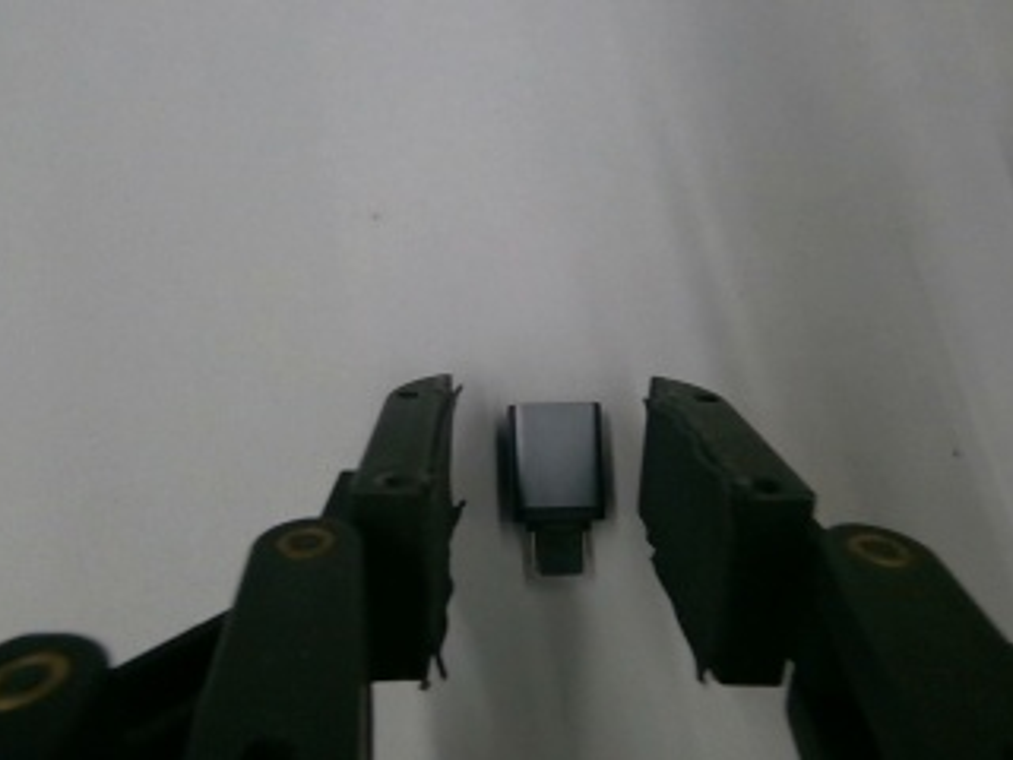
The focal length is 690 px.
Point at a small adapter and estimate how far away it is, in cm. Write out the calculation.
Pixel: (552, 432)
Edge pixels: (555, 403), (555, 574)
Size in pixels = 574 - 403 = 171 px
Real size ~ 2.8 cm
Distance = focal length * real size / size in pixels = 690 * 2.8 / 171 = 11.3 cm
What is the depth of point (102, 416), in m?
0.117
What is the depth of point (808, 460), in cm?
11.5
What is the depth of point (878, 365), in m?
0.118
